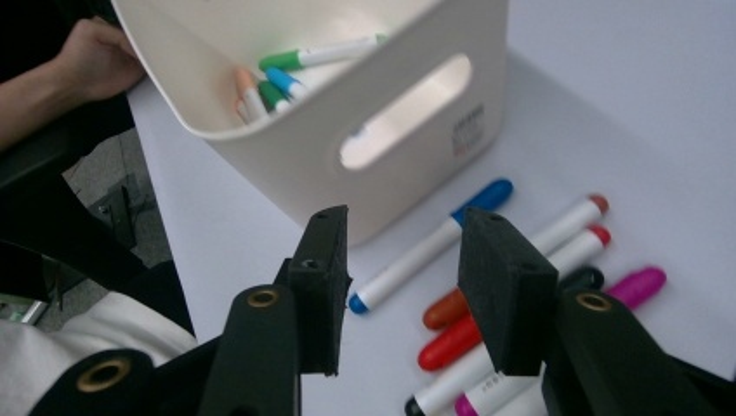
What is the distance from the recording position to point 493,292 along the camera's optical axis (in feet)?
0.25

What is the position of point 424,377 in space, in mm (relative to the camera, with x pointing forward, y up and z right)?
(226, -102, 34)

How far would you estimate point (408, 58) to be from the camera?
164 millimetres

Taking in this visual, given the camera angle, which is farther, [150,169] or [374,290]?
[150,169]

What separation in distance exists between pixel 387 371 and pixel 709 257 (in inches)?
7.74

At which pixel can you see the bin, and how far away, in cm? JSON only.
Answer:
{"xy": [295, 148], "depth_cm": 16.5}

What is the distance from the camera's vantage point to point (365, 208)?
236mm

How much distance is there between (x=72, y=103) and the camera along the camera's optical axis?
0.42 meters

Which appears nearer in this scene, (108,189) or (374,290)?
(374,290)

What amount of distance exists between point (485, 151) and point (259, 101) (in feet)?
0.68

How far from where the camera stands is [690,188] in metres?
0.23

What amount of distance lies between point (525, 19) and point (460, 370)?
0.986ft

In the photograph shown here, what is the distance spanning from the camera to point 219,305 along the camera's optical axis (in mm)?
288

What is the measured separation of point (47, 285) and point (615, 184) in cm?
159.0

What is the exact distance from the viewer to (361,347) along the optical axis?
9.61 inches

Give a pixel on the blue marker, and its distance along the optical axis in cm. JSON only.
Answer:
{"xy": [429, 248], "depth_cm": 24.9}

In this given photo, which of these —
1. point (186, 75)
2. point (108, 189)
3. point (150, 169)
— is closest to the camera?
point (186, 75)

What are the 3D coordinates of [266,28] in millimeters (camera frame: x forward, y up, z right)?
(371, 178, -100)

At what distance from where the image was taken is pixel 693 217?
22.4cm
